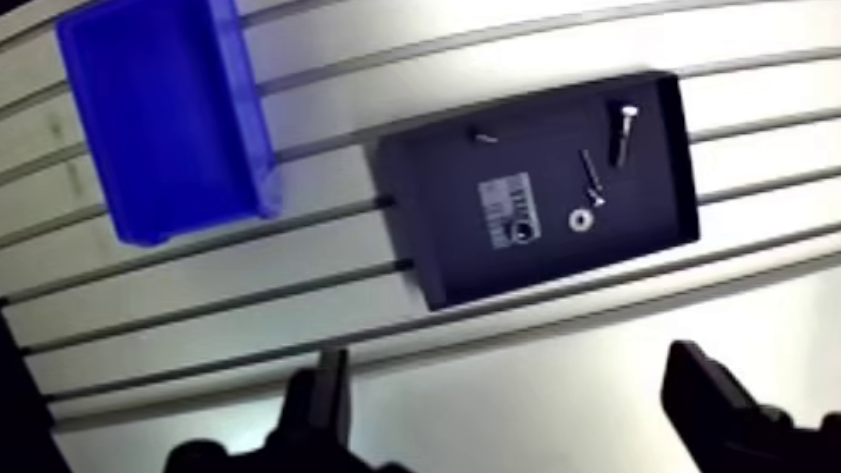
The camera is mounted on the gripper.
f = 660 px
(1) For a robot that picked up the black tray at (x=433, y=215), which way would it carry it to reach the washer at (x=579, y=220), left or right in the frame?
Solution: right
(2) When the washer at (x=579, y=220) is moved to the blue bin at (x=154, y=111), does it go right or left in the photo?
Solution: left
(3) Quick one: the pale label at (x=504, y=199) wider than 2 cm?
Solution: Yes.
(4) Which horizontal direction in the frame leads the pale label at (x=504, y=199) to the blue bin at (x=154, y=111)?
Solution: left
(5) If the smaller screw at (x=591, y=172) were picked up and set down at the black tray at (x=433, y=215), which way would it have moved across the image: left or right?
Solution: left
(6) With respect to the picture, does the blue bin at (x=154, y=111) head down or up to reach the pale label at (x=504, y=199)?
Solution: down
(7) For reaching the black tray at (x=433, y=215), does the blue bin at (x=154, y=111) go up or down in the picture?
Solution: down
